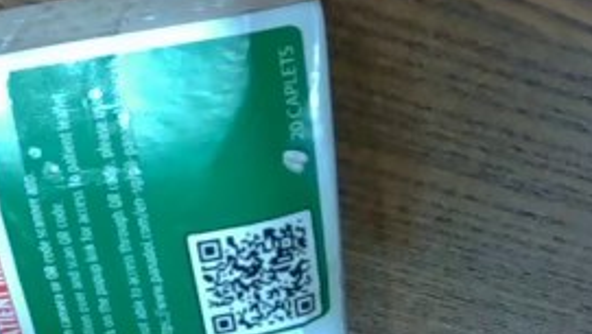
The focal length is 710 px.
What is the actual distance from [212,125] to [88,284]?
0.024 metres

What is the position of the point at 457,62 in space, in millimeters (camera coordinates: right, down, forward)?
(23, -15, 107)

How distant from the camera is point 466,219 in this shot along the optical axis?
0.117 meters

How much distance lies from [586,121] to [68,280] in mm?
79

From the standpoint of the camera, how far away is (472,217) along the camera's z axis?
11.7cm

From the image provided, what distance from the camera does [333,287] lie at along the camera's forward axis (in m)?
0.084

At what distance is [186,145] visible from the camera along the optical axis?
7.4 cm

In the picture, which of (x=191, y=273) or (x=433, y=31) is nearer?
(x=191, y=273)

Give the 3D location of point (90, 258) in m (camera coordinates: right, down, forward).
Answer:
(-0.023, 0.010, 0.079)

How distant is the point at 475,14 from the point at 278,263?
4.8cm

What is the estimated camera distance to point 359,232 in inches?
4.58

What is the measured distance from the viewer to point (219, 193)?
0.077 m

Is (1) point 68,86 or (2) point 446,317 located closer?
(1) point 68,86

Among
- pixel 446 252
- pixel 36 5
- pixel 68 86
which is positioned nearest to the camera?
pixel 68 86

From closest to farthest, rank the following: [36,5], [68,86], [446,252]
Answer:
[68,86] < [36,5] < [446,252]

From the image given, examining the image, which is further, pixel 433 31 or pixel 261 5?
pixel 433 31

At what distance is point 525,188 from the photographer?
116mm

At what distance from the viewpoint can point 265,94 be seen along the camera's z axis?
0.243 feet

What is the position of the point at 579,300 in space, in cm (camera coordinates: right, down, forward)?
(4.6, 2.2, 12.4)

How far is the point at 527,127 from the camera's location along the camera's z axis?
0.366 ft

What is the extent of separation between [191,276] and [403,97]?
0.148 ft

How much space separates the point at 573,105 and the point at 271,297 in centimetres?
5.7
